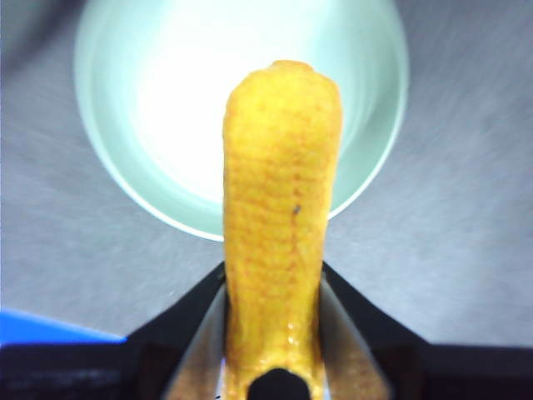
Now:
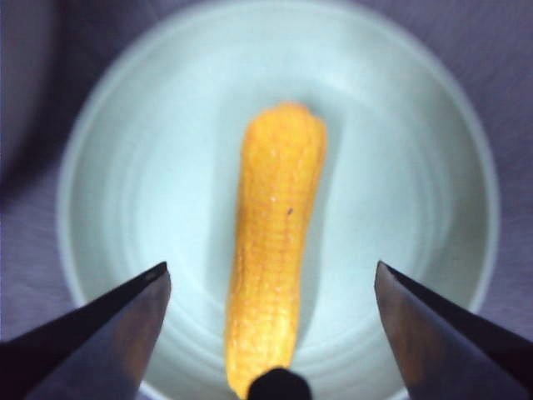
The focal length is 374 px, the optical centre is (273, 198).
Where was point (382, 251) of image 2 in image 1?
hidden
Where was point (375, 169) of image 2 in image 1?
[328, 62]
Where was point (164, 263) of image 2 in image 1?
on the gripper
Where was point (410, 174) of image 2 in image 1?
[353, 68]
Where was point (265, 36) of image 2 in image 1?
out of view
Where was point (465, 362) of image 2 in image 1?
on the gripper
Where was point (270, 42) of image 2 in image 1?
out of view
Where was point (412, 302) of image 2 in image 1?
on the gripper
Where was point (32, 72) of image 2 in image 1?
out of view
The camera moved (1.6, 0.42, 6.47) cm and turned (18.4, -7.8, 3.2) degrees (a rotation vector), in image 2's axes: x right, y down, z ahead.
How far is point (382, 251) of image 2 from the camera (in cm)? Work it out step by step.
In image 1: hidden, so can't triangulate
Estimated depth ≈ 19.7 cm
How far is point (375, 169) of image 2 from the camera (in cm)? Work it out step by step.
In image 1: (328, 62)
Lens distortion: small
Corrected for the turn = (328, 62) rotated by (-18.4, 7.8, -3.2) degrees = (372, 182)
Parallax in y = 182 − 169 = 13 px
Pixels from centre = 182 − 198 = -16 px
Depth = (focal length × move down − pixels from centre × move ahead) / parallax = (374 × 0.42 − (-16) × 6.47) / 13 = (157.08 − (-103.52)) / 13 = 260.6 / 13 = 20.0 cm
